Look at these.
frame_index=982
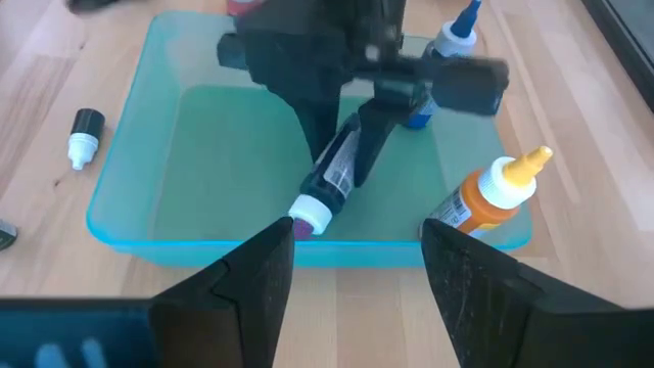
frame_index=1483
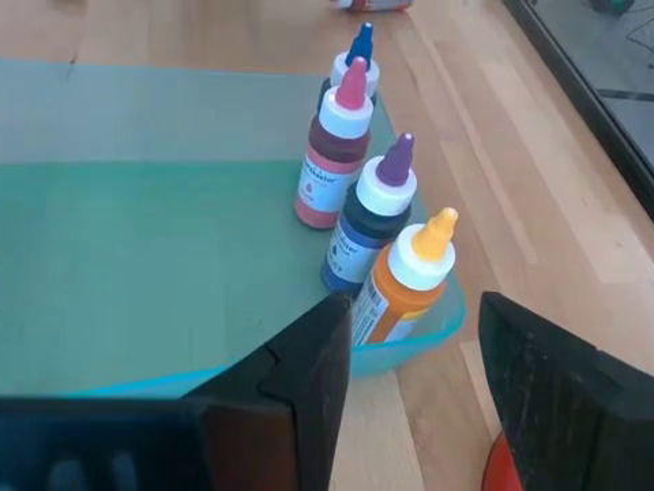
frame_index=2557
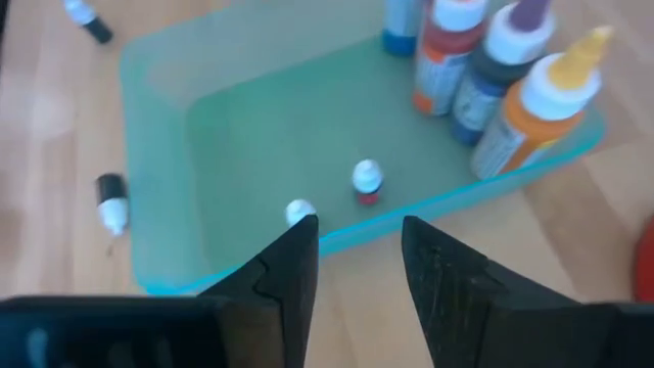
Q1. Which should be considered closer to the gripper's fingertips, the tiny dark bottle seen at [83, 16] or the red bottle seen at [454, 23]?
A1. The red bottle

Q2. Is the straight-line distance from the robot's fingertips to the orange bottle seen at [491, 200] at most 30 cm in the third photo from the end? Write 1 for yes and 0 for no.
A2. 1

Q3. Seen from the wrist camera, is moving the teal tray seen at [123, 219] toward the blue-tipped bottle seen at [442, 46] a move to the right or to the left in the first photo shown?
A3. Right

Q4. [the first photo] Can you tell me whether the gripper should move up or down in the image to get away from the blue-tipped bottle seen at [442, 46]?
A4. Down

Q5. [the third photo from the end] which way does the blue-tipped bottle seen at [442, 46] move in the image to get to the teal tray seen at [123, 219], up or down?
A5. Down

